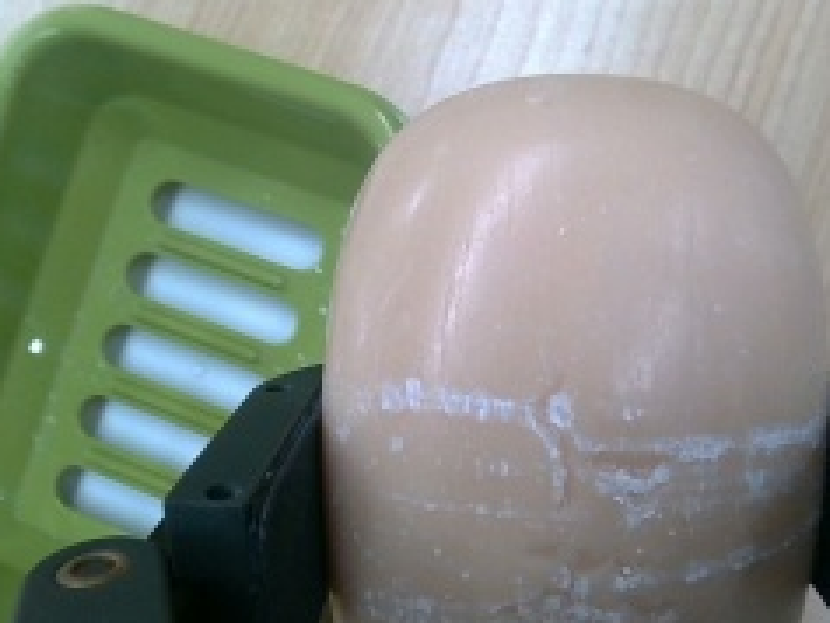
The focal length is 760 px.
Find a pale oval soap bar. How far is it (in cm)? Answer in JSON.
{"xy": [576, 383], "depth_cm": 6.8}
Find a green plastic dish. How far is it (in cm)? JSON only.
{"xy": [169, 155], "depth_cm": 17.1}
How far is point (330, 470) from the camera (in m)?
0.08
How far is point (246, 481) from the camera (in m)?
0.07
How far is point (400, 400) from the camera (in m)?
0.07
